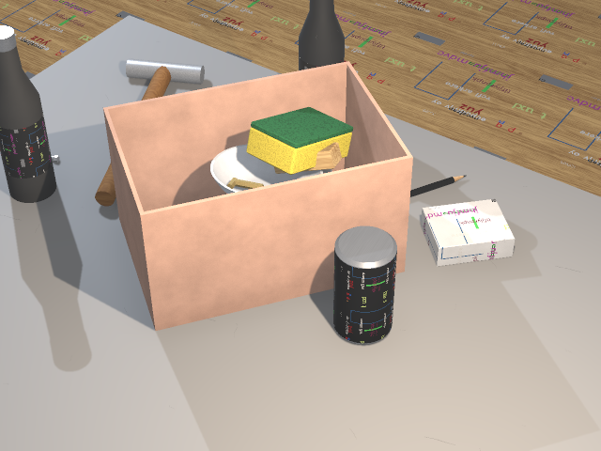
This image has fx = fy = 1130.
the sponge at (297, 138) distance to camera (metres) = 1.26
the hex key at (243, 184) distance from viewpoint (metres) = 1.29
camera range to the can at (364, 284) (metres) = 1.18
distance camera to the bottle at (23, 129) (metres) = 1.36
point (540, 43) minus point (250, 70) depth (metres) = 1.42
